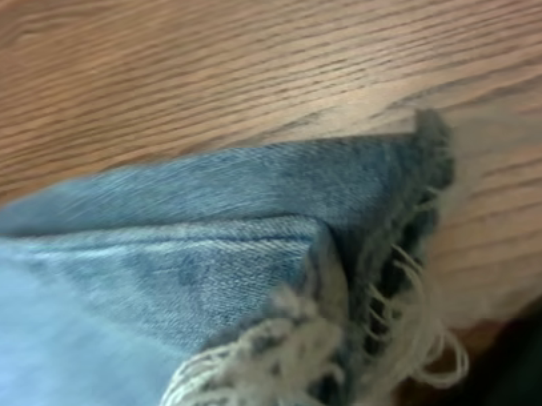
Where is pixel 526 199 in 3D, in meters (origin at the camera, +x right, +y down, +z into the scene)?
(0.113, -0.002, 0.194)

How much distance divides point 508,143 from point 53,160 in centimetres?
23.4

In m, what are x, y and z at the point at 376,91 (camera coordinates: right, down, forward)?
(0.049, -0.052, 0.204)

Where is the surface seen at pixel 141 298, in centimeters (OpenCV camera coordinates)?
(-7.1, 5.3, 23.4)

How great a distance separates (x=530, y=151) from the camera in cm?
19.2

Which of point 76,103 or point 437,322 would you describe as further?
point 76,103

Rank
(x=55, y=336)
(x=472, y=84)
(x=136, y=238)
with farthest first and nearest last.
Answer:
(x=55, y=336) → (x=136, y=238) → (x=472, y=84)

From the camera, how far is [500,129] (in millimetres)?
194

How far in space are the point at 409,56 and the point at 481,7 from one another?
3.5cm

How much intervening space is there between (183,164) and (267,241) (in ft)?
0.199

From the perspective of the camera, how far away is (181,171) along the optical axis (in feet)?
0.744

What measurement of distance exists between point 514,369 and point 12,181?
28.1 centimetres

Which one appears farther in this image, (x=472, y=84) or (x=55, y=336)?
(x=55, y=336)

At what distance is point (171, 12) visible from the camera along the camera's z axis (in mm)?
222

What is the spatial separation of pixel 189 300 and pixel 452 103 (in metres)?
0.160

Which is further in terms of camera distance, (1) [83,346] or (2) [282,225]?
(1) [83,346]

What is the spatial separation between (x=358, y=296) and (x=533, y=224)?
0.274ft

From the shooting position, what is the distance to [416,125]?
7.92 inches

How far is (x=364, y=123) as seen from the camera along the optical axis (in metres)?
0.206

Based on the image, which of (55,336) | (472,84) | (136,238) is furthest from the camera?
(55,336)

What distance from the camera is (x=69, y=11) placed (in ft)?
0.767

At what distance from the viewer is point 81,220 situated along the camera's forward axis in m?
0.241

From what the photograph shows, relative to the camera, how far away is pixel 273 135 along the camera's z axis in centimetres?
21.6
